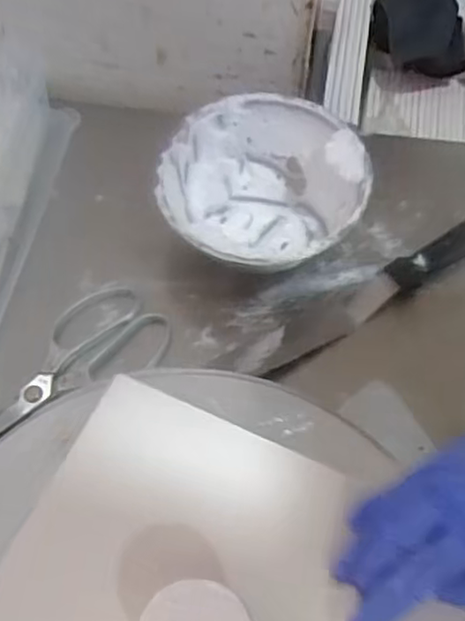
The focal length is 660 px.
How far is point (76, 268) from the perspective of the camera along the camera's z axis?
1.874 feet

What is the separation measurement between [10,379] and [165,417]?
209 mm

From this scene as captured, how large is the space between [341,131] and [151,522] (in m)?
0.37

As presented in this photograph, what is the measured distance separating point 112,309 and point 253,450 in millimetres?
248

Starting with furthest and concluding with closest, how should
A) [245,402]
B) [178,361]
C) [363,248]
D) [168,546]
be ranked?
[363,248], [178,361], [245,402], [168,546]

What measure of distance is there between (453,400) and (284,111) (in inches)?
11.07

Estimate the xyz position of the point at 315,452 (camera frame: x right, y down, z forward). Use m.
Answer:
(0.044, 0.076, 0.348)

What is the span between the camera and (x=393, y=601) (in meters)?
0.28

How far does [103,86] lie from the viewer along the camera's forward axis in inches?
26.40

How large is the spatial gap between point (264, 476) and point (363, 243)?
0.31 meters

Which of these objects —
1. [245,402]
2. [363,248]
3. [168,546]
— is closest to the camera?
[168,546]

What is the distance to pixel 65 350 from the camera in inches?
20.75

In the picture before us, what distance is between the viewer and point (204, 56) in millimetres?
626

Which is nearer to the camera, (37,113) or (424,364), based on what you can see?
(424,364)

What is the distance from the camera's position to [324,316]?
55.6cm

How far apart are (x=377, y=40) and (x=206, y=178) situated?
342mm

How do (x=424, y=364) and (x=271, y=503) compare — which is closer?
(x=271, y=503)

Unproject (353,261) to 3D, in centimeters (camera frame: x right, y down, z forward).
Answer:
(10.4, -4.0, 58.9)

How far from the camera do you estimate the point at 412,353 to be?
1.806ft

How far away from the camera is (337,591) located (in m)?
0.30

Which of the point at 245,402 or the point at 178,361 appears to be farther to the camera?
the point at 178,361

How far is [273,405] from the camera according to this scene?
370 millimetres

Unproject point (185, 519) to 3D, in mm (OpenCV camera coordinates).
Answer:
(-23, 105, 322)
